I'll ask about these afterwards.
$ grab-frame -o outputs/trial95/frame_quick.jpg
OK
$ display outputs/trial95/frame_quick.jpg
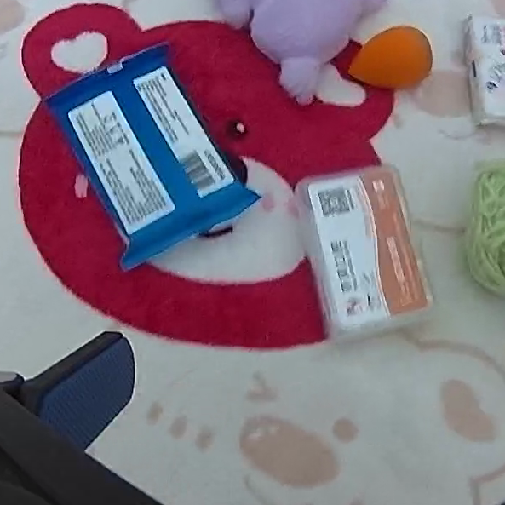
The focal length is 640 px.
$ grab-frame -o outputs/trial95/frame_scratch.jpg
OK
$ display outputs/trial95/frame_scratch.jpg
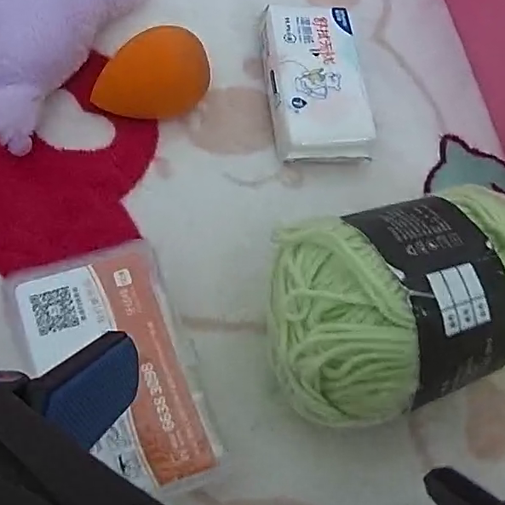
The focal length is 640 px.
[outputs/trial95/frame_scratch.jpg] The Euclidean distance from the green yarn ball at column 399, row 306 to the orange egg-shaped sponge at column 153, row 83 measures 14 centimeters.
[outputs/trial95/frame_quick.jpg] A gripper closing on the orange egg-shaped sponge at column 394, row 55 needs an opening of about 5 centimeters.
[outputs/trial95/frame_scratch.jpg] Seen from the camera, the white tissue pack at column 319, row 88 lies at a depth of 29 centimeters.
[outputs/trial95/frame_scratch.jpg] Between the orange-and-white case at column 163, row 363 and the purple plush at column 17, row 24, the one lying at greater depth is the purple plush.
